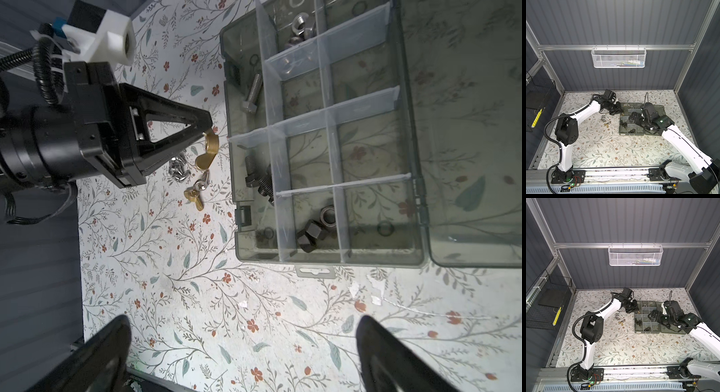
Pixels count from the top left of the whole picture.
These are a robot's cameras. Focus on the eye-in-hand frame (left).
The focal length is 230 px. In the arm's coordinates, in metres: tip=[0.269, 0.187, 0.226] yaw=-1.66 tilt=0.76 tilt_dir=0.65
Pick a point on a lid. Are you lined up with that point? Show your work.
Lid: pixel (493, 140)
Where the gripper would land, going straight down: (331, 258)
Offset right in the picture ≈ 0.136 m
Offset up in the picture ≈ 0.106 m
Picture right, in the arm's axes = (cos(yaw), sin(yaw)) = (cos(-1.66), sin(-1.66)) = (-0.089, -0.996)
Picture up, in the arm's axes = (-sin(yaw), cos(yaw)) = (0.996, -0.089)
Move = offset right * picture right + offset up * picture up = 0.136 * (-0.089, -0.996) + 0.106 * (0.996, -0.089) = (0.093, -0.145) m
Target = tip + move = (0.269, 0.187) + (0.093, -0.145) = (0.362, 0.042) m
Distance to move = sqrt(0.093^2 + (-0.145)^2) = 0.172 m
Lined up (within 0.02 m)? 0.172 >= 0.02, so no
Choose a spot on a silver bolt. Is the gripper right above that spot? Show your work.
Silver bolt: pixel (253, 93)
Where the gripper would land, going straight down: (331, 258)
Offset right in the picture ≈ -0.104 m
Offset up in the picture ≈ 0.204 m
Picture right, in the arm's axes = (cos(yaw), sin(yaw)) = (cos(-1.66), sin(-1.66)) = (-0.089, -0.996)
Picture up, in the arm's axes = (-sin(yaw), cos(yaw)) = (0.996, -0.089)
Move = offset right * picture right + offset up * picture up = -0.104 * (-0.089, -0.996) + 0.204 * (0.996, -0.089) = (0.212, 0.085) m
Target = tip + move = (0.269, 0.187) + (0.212, 0.085) = (0.481, 0.272) m
Distance to move = sqrt(0.212^2 + 0.085^2) = 0.228 m
Lined up (within 0.02 m)? 0.228 >= 0.02, so no
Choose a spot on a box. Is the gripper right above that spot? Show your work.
Box: pixel (229, 88)
Where the gripper would land, going straight down: (331, 258)
Offset right in the picture ≈ -0.124 m
Offset up in the picture ≈ 0.205 m
Picture right, in the arm's axes = (cos(yaw), sin(yaw)) = (cos(-1.66), sin(-1.66)) = (-0.089, -0.996)
Picture up, in the arm's axes = (-sin(yaw), cos(yaw)) = (0.996, -0.089)
Move = offset right * picture right + offset up * picture up = -0.124 * (-0.089, -0.996) + 0.205 * (0.996, -0.089) = (0.215, 0.105) m
Target = tip + move = (0.269, 0.187) + (0.215, 0.105) = (0.484, 0.292) m
Distance to move = sqrt(0.215^2 + 0.105^2) = 0.239 m
Lined up (within 0.02 m)? 0.239 >= 0.02, so no
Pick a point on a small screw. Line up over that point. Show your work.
Small screw: pixel (202, 181)
Where the gripper would land, going straight down: (331, 258)
Offset right in the picture ≈ -0.207 m
Offset up in the picture ≈ 0.096 m
Picture right, in the arm's axes = (cos(yaw), sin(yaw)) = (cos(-1.66), sin(-1.66)) = (-0.089, -0.996)
Picture up, in the arm's axes = (-sin(yaw), cos(yaw)) = (0.996, -0.089)
Move = offset right * picture right + offset up * picture up = -0.207 * (-0.089, -0.996) + 0.096 * (0.996, -0.089) = (0.114, 0.198) m
Target = tip + move = (0.269, 0.187) + (0.114, 0.198) = (0.383, 0.385) m
Distance to move = sqrt(0.114^2 + 0.198^2) = 0.228 m
Lined up before the move (within 0.02 m)? 0.228 >= 0.02, so no
